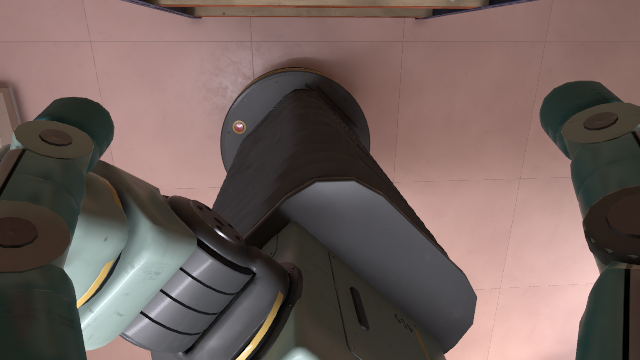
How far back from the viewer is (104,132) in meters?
0.11

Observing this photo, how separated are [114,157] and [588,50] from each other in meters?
2.03

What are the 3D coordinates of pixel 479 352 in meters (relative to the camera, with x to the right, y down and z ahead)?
(0.879, 0.951, 2.134)

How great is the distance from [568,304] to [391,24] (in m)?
1.74

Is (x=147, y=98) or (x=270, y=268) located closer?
(x=270, y=268)

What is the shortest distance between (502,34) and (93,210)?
1732 mm

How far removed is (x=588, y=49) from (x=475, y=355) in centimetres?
162.4

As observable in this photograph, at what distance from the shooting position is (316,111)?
0.93 m

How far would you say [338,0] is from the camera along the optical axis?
3.281 feet

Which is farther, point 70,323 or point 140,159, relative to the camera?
point 140,159

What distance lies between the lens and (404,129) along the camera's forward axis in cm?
167.3

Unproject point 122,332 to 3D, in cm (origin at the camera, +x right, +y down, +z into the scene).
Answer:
(-13.7, 10.5, 26.8)

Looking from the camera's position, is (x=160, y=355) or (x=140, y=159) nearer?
(x=160, y=355)

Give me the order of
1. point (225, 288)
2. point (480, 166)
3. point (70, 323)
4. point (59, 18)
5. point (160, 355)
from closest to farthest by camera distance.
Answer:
point (70, 323) → point (225, 288) → point (160, 355) → point (59, 18) → point (480, 166)

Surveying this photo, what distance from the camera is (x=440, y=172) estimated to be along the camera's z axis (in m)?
1.75

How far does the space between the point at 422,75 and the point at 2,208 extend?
1.67m

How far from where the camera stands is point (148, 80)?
152.0 cm

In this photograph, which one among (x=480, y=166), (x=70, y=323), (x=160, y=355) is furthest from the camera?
(x=480, y=166)

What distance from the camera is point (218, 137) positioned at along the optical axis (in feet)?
5.31

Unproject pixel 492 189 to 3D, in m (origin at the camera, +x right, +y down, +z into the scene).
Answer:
(0.804, 0.044, 1.805)

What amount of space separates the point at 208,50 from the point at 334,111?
0.57 metres

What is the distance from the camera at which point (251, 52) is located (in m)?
1.52

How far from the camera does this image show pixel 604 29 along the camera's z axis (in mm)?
1601
